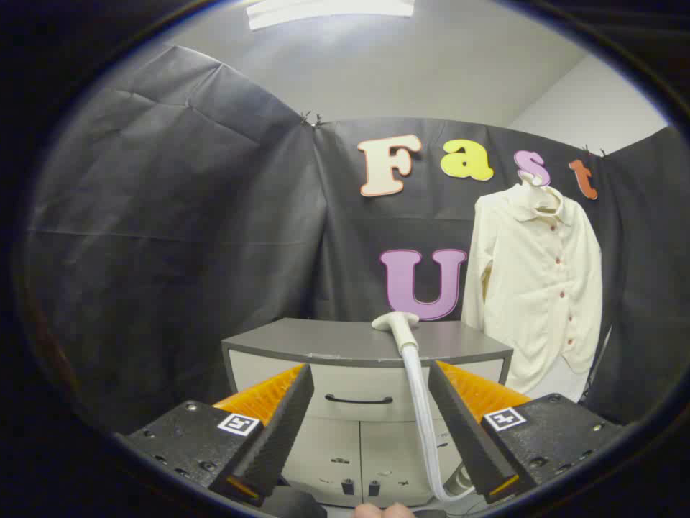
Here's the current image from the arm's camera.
camera-to-spot at x=215, y=337 distance: 52 centimetres
more distant: the desk near x=312, y=344 or the spot at x=354, y=130: the spot at x=354, y=130
depth at the spot at x=340, y=243: 89 centimetres
